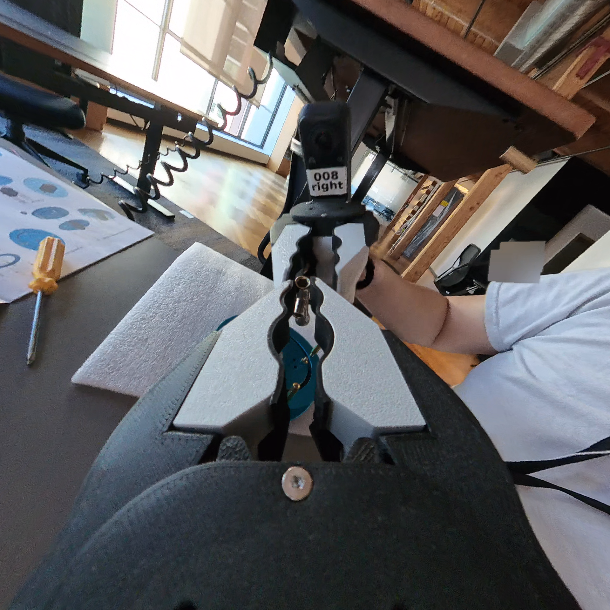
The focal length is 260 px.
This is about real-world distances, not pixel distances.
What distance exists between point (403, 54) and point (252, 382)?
684mm

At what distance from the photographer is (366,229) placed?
0.216m

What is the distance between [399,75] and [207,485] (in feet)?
2.291

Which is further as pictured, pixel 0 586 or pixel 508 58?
pixel 508 58

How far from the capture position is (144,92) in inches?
46.77

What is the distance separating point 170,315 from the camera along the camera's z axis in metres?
0.269

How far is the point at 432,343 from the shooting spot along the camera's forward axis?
17.96 inches

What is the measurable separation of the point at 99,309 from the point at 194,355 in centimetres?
21.9

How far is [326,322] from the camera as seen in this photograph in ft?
0.329

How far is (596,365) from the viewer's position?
0.258m

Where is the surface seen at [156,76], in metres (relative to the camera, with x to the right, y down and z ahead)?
(-1.990, -3.060, 3.421)

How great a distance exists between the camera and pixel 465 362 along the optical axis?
2.825m

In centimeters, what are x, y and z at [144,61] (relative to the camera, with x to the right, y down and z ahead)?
(-203.3, -308.3, 324.0)

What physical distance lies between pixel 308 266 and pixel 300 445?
0.531 ft

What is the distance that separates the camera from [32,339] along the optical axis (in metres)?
0.186

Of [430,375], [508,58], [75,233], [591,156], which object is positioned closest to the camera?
[430,375]

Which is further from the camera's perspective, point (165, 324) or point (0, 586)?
point (165, 324)
